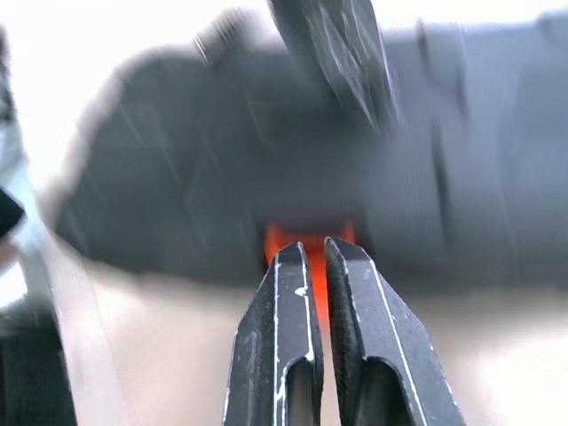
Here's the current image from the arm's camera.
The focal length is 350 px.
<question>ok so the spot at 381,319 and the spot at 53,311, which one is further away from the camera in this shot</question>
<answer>spot at 53,311</answer>
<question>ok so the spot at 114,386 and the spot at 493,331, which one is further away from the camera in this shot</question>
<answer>spot at 114,386</answer>
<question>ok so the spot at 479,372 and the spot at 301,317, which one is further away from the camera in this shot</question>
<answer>spot at 479,372</answer>
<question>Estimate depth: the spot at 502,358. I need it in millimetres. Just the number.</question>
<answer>119</answer>
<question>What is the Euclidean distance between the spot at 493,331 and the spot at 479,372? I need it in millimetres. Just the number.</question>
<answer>15</answer>
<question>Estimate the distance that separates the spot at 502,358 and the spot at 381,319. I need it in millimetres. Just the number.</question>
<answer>88</answer>
